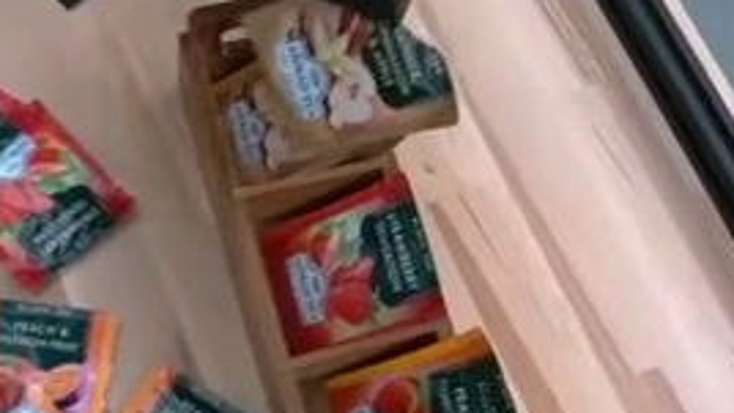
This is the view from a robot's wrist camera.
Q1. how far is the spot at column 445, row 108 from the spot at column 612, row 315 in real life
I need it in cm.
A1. roughly 15.2 cm

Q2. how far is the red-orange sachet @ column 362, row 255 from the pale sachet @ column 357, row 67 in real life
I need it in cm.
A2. roughly 8.1 cm

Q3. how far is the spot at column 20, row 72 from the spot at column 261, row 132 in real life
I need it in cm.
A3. roughly 13.5 cm

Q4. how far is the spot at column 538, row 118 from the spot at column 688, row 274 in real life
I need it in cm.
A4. roughly 10.8 cm

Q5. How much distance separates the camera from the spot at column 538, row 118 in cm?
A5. roughly 48.0 cm

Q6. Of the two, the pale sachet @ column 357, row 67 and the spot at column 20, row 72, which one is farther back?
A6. the spot at column 20, row 72

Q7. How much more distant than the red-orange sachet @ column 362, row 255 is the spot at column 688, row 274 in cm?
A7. roughly 7.0 cm

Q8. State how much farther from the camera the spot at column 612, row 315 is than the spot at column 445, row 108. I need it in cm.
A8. roughly 8.3 cm

